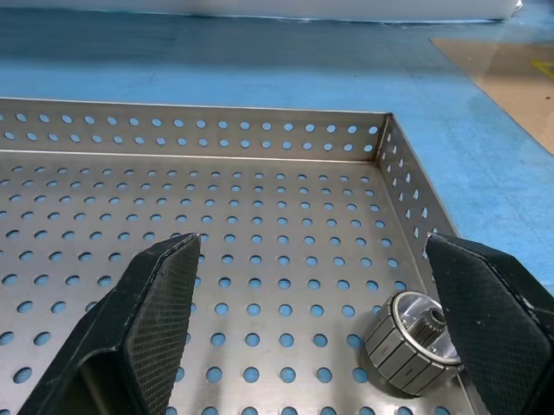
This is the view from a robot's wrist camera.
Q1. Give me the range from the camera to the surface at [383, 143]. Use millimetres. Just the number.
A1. 247

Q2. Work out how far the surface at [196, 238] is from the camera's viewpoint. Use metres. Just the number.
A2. 0.099

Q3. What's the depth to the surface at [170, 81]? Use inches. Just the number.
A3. 13.5

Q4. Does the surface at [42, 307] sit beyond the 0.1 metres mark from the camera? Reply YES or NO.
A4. YES.

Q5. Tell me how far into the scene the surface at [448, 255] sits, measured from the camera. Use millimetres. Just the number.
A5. 88

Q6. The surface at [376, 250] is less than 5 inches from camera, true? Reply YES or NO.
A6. NO.

